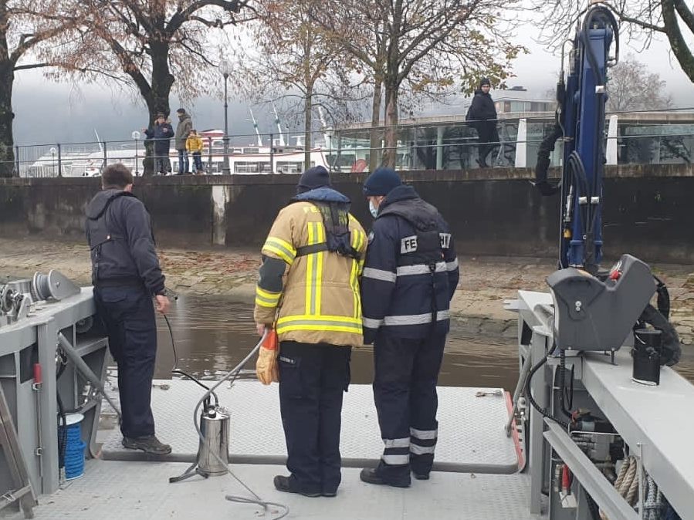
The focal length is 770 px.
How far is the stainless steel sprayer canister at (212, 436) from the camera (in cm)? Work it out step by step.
Edge pixels: (214, 405), (212, 476)
Real span: about 39.1 cm
Span in the image = sqrt((214 - 212)^2 + (476 - 405)^2) = 71 px
Distance = focal length * real span / span in the image = 770 * 39.1 / 71 = 424.0 cm
